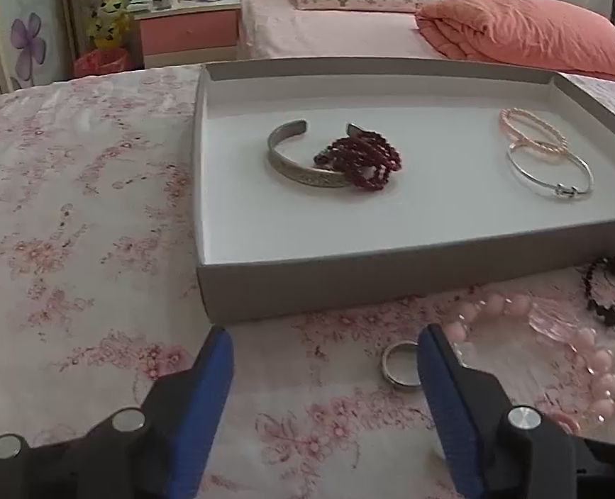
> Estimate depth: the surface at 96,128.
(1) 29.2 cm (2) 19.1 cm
1
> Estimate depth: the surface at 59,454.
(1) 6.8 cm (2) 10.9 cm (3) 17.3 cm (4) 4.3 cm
1
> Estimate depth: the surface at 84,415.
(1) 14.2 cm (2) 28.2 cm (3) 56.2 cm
1
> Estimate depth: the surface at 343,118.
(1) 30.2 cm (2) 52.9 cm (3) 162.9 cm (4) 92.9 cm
1
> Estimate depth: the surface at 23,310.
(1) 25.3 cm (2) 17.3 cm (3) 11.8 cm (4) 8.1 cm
2
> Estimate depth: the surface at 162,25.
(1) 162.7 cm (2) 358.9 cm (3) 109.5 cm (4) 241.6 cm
1
